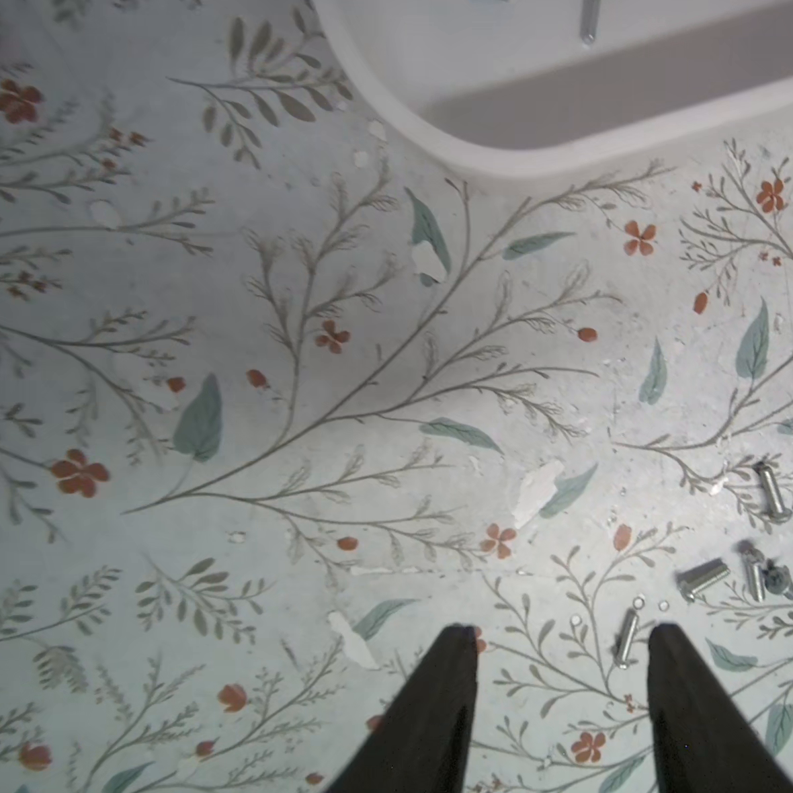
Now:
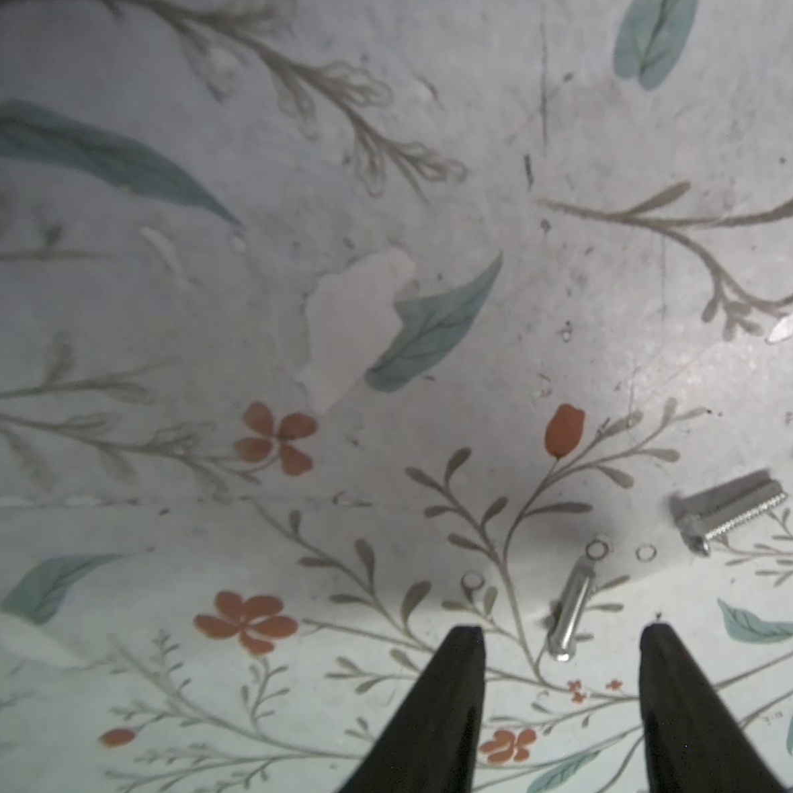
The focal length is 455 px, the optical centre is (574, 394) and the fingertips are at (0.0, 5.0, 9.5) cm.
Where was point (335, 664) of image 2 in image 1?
[499, 674]
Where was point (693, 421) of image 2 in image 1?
[680, 532]
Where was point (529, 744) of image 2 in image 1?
[601, 747]
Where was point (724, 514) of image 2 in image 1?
[700, 581]
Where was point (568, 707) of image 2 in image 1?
[624, 716]
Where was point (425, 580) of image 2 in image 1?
[552, 619]
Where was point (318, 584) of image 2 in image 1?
[501, 620]
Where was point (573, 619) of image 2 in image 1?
[626, 648]
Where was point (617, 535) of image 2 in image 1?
[649, 594]
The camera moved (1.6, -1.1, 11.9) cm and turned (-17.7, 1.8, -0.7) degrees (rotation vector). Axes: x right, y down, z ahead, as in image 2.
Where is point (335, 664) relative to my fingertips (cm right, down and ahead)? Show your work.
In image 1: (499, 674)
Lens distortion: small
With the camera's turn undone = (499, 674) rotated by (17.7, -1.8, 0.7) degrees = (492, 507)
Disparity in x = 492 − 335 = 157 px
Pixels from centre = 492 − 574 = -82 px
Depth = (focal length × move right − pixels from centre × move ahead) / disparity = (455 × 1.6 − (-82) × 11.9) / 157 = (728 − (-975.8)) / 157 = 1703.8 / 157 = 10.9 cm
Right of the camera ≈ -5.8 cm
Down from the camera ≈ 6.1 cm
From the fingertips = (right, down, depth) − fingertips = (-5.8, 6.1, 10.9) − (0.0, 5.0, 9.5) = (-5.8, 1.1, 1.4) cm
Between the fingers? no
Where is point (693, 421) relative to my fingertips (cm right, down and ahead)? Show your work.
In image 1: (680, 532)
Lens distortion: small
With the camera's turn undone = (680, 532) rotated by (17.7, -1.8, 0.7) degrees = (660, 388)
Disparity in x = 660 − 693 = -33 px
Pixels from centre = 660 − 574 = 86 px
Depth = (focal length × move right − pixels from centre × move ahead) / disparity = (455 × 1.6 − 86 × 11.9) / (-33) = (728 − 1023.4) / (-33) = -295.4 / (-33) = 9.0 cm
Right of the camera = (x − centre x) × depth / focal length = (693 − 574) × 9.0 / 455 = 2.4 cm
Down from the camera = (y − centre y) × depth / focal length = (421 − 394) × 9.0 / 455 = 0.5 cm
From the fingertips = (right, down, depth) − fingertips = (2.4, 0.5, 9.0) − (0.0, 5.0, 9.5) = (2.4, -4.5, -0.5) cm
Between the fingers? no
